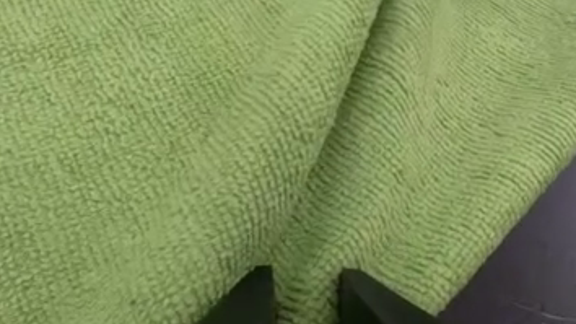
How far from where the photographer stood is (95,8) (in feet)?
0.431

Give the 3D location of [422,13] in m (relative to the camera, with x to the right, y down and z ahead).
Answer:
(0.034, -0.037, 0.139)

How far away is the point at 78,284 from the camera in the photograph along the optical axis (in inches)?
4.13

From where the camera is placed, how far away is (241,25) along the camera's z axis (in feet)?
0.449

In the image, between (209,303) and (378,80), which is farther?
(378,80)

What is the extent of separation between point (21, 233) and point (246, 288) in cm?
5.1

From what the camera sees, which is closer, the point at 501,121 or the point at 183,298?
the point at 183,298

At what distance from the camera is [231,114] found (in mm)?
120

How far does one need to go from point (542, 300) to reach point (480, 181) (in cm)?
2.9

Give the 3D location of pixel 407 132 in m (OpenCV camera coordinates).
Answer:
(0.028, -0.007, 0.125)

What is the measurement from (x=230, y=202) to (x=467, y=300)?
0.171 feet

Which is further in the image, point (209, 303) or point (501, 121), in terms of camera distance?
point (501, 121)

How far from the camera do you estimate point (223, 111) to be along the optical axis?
0.122 meters

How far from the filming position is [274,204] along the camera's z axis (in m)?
0.109

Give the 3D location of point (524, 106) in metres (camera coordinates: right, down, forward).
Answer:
(0.058, -0.013, 0.135)

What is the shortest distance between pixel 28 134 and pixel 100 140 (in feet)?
0.052

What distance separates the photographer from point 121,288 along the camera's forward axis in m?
0.103

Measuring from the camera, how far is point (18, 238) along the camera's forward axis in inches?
4.18

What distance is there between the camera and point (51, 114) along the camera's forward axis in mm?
119

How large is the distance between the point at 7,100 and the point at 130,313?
0.192ft

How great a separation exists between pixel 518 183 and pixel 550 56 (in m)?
0.042
